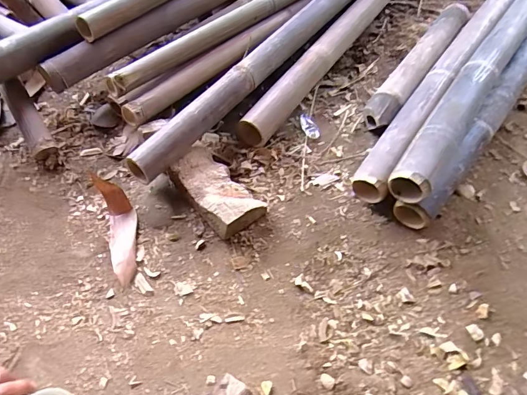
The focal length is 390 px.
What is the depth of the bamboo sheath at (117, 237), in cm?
70.5
